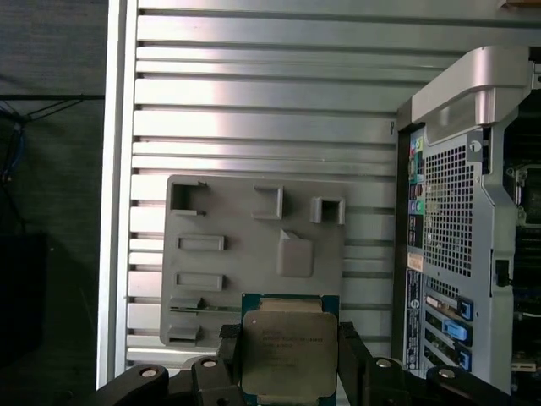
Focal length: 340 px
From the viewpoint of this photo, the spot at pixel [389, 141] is 415 millimetres away.
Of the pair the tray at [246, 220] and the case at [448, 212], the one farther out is the tray.
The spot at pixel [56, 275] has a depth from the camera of 1253 millimetres.
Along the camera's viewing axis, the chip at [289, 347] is 150 millimetres out.
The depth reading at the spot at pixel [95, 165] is 1269 millimetres.
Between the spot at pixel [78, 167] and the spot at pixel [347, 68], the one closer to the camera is the spot at pixel [347, 68].
